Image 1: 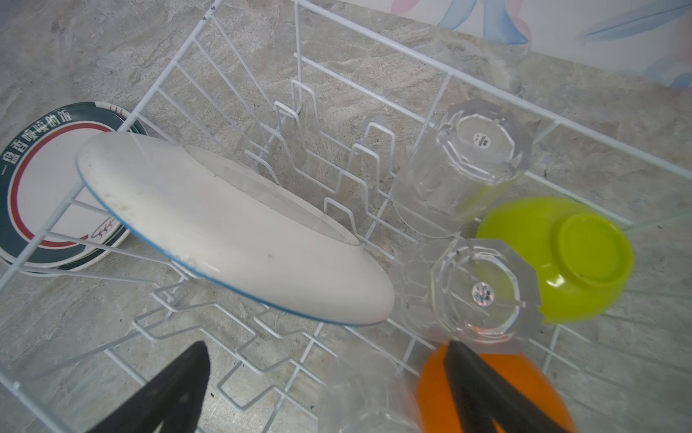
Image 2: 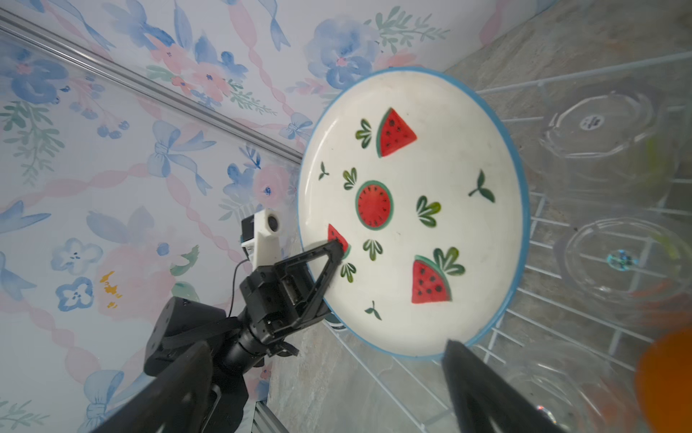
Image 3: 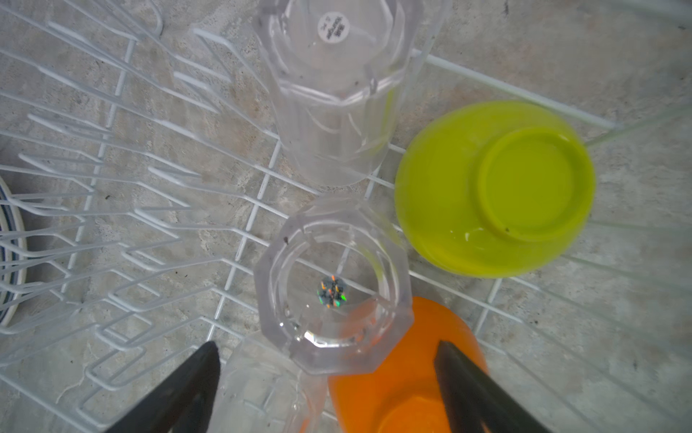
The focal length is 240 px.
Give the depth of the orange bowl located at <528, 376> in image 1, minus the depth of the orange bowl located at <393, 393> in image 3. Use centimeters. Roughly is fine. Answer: 4 cm.
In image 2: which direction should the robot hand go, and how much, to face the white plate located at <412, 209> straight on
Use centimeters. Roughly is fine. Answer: Right: 7 cm, up: 1 cm.
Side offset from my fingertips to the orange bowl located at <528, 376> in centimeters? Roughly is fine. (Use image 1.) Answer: Right: 15 cm.
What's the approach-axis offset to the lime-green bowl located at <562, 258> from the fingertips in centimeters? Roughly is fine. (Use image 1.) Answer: 8 cm.
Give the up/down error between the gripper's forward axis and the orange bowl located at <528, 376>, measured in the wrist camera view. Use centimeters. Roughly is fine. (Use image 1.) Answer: Down: 9 cm.
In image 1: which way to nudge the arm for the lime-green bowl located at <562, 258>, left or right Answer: Right.
